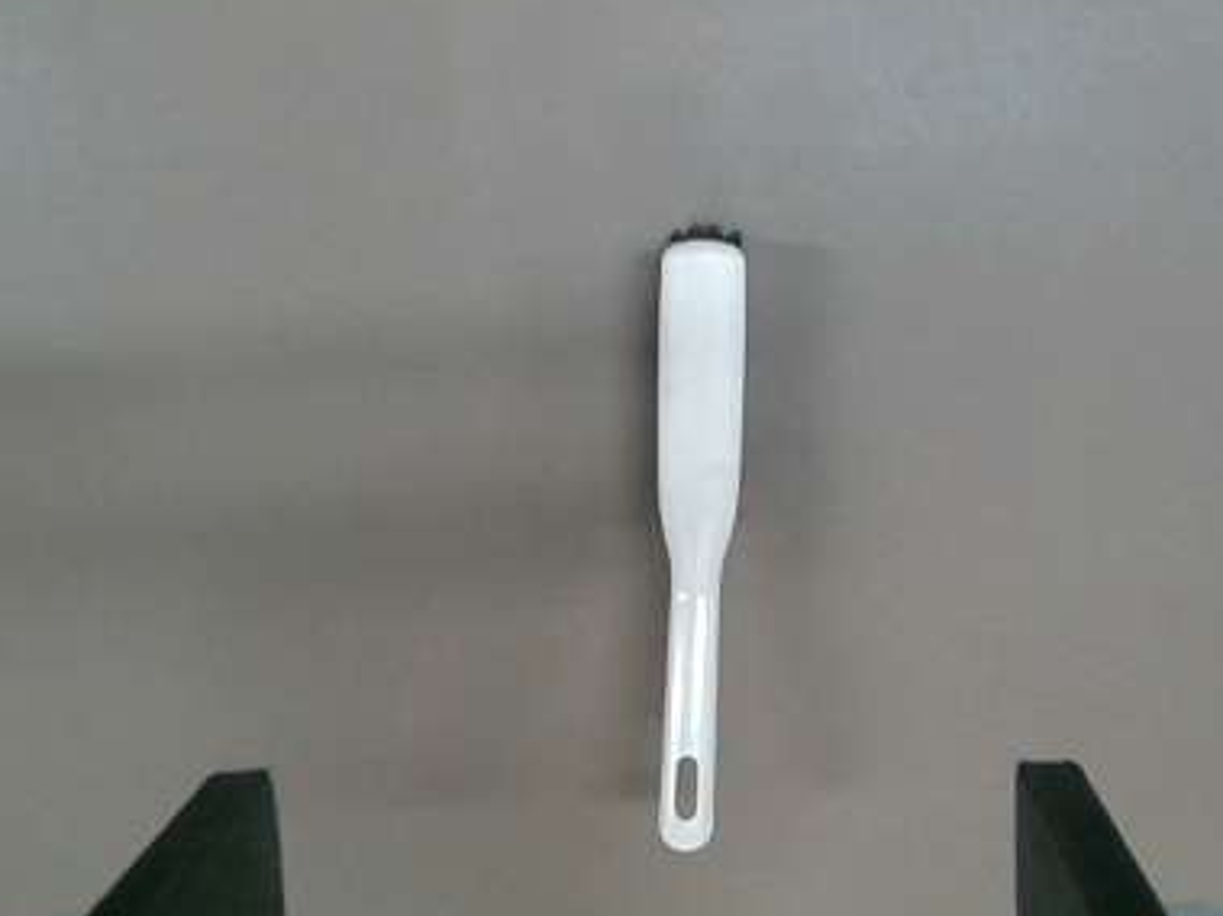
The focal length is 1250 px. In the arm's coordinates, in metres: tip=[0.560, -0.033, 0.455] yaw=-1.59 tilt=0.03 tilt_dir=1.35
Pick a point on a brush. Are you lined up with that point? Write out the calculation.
Brush: at (701, 424)
Going straight down, the gripper lands at: (720, 364)
Gap right in the picture ≈ -0.008 m
Gap up in the picture ≈ -0.027 m
Picture right, in the arm's axes = (cos(yaw), sin(yaw)) = (cos(-1.59), sin(-1.59)) = (-0.019, -1.000)
Picture up, in the arm's axes = (-sin(yaw), cos(yaw)) = (1.000, -0.019)
Move = gap right · picture right + gap up · picture up = -0.008 · (-0.019, -1.000) + (-0.027) · (1.000, -0.019) = (-0.027, 0.009) m
Goal = tip + move = (0.560, -0.033) + (-0.027, 0.009) = (0.533, -0.024) m
Length of the move = √((-0.027)² + 0.009²) = 0.028 m
Lined up (within 0.02 m)? 0.028 ≥ 0.02, so no
